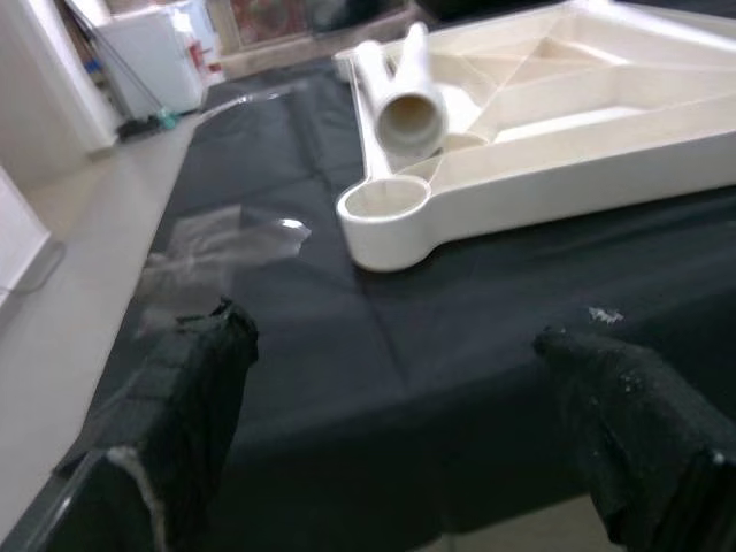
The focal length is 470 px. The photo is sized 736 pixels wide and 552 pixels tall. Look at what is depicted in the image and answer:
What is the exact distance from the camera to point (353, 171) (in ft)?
1.332

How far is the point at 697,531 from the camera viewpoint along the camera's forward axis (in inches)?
2.44

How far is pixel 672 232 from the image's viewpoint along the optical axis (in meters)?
0.249

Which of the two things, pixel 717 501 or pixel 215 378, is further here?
pixel 215 378

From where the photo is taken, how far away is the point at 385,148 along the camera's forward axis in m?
0.306

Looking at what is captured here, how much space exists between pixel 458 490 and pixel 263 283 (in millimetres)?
160

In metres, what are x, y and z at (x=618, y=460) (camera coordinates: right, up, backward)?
(0.039, -0.030, -0.075)

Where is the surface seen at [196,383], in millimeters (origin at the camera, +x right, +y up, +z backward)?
(-28, -17, -74)

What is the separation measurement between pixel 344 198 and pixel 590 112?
25.1 centimetres

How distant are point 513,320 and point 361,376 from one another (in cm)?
7.8

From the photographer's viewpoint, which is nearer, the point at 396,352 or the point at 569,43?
the point at 396,352

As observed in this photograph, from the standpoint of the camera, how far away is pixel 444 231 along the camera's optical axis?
272 millimetres

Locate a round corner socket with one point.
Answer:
[386,209]

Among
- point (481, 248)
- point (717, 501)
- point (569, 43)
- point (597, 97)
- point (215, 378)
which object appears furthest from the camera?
point (569, 43)

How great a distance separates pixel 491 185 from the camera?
0.260m

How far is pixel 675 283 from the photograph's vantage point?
220 mm

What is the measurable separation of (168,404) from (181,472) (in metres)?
0.011

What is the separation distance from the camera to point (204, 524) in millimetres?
76
